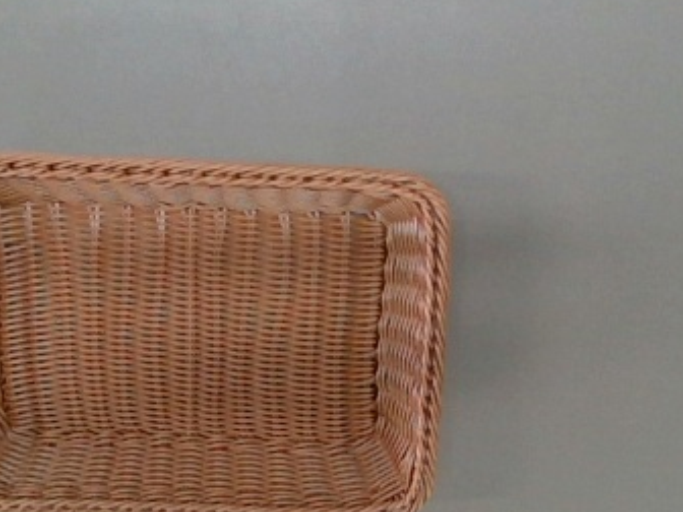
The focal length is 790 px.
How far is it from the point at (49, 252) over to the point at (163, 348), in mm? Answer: Looks like 104 millimeters.
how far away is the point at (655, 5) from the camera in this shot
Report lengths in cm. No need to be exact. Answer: The camera is 53 centimeters from the point at (655, 5).
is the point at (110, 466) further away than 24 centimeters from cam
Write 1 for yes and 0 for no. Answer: 1
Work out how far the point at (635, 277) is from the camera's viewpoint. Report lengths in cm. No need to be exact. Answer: About 57 centimeters.
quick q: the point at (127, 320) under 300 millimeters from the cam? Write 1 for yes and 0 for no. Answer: 0
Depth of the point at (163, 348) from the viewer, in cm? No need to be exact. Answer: Close to 56 centimeters.
